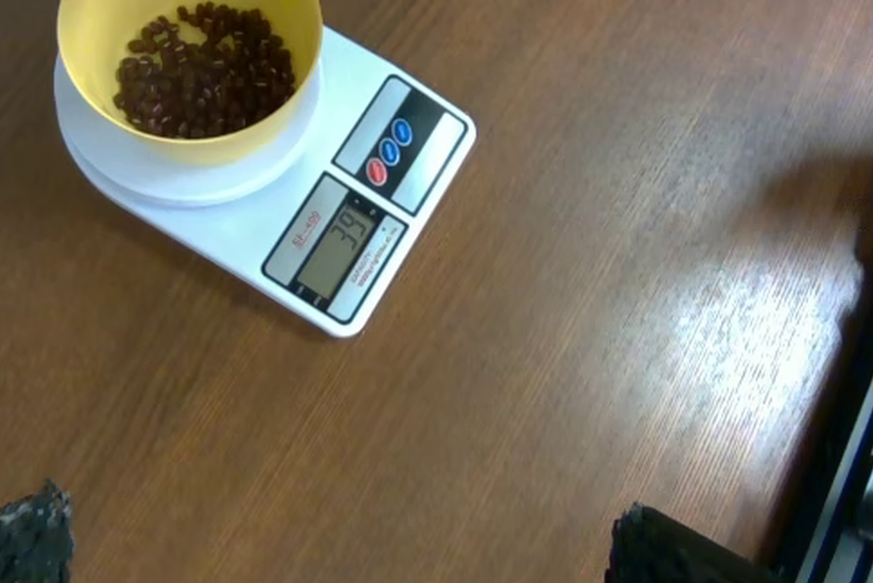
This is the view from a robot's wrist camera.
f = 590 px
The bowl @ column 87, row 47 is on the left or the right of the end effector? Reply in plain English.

The answer is left.

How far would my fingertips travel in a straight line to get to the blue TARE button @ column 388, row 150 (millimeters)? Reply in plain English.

About 272 millimeters from the blue TARE button @ column 388, row 150.

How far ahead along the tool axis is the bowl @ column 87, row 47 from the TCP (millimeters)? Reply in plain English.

Approximately 234 millimeters.

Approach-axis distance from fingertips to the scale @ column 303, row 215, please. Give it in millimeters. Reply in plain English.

241 millimeters more.

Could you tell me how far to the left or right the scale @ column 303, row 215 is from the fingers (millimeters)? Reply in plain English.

25 millimeters to the left to line up with the scale @ column 303, row 215.

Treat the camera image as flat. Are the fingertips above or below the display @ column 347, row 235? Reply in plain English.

In the camera image, the fingertips are below the display @ column 347, row 235.

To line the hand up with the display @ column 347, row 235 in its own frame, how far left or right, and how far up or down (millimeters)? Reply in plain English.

To center the display @ column 347, row 235 on the tool axis, the gripper moves 2 millimeters to the left and 25 millimeters down.

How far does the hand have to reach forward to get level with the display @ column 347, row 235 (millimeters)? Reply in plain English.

239 millimeters in the pointing direction.

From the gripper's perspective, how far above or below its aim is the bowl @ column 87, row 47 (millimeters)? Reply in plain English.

Approximately 69 millimeters up.

